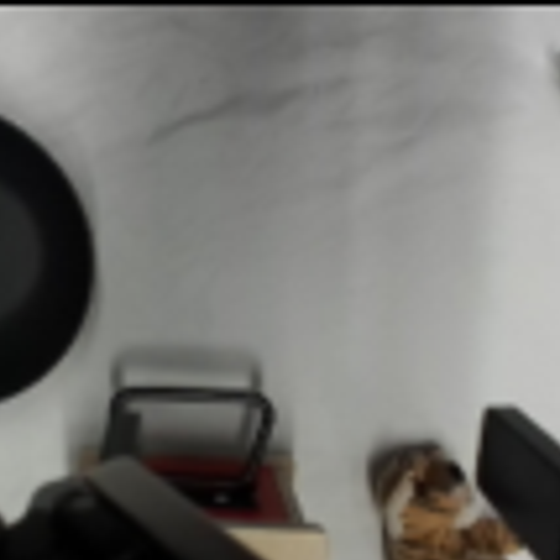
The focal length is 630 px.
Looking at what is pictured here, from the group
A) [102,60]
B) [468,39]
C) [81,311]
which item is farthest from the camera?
[468,39]

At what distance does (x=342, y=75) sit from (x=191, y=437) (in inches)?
10.34

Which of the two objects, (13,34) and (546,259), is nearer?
(13,34)

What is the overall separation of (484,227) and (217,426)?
0.227 meters

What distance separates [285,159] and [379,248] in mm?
88

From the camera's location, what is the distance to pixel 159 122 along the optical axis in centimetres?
41.0

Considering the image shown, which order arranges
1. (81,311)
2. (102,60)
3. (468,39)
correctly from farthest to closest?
(468,39), (102,60), (81,311)

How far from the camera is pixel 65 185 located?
372mm

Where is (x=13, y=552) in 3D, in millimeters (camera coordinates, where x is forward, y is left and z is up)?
(94, 43, -44)

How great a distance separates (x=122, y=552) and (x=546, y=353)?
441 mm

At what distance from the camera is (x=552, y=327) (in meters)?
0.476

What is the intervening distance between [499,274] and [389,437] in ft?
0.447

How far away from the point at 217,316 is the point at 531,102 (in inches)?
9.64

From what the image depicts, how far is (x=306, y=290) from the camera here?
0.443 m

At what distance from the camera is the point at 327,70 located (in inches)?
16.68

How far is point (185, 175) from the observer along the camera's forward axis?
418 mm

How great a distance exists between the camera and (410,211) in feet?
1.466

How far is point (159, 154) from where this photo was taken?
1.354ft

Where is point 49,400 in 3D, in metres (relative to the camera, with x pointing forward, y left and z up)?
(0.424, 0.162, -0.085)

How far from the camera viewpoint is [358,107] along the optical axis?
430 mm

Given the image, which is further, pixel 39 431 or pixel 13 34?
pixel 39 431

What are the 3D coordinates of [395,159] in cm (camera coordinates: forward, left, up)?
(44.0, -7.3, 7.8)

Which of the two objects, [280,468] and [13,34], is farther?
[280,468]
